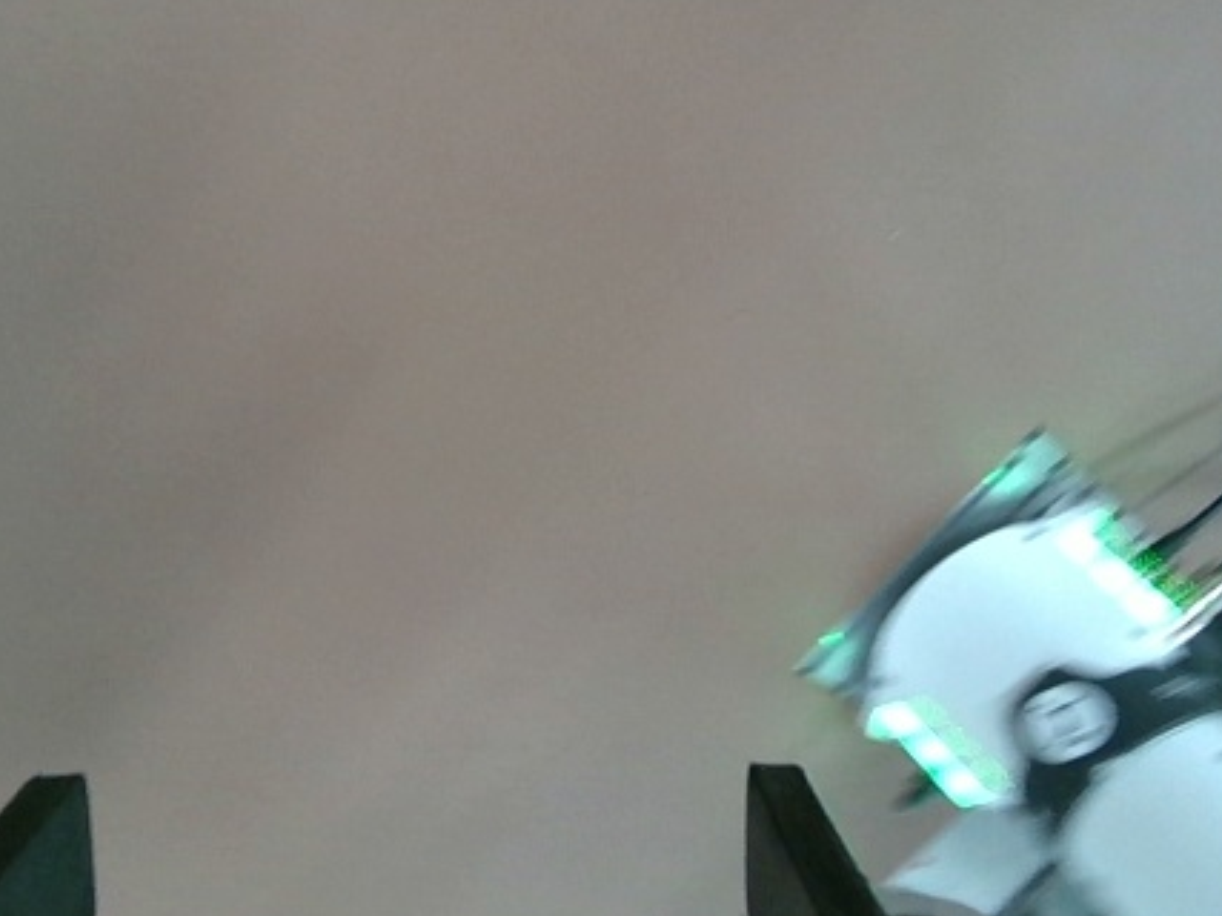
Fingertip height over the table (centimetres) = 28.7
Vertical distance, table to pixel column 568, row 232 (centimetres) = 0.0
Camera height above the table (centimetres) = 39.6
